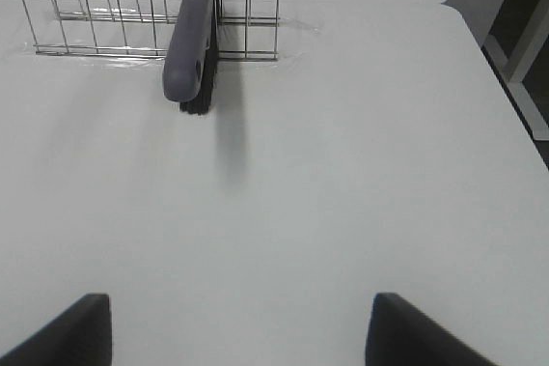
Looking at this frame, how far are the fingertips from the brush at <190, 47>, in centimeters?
30.4
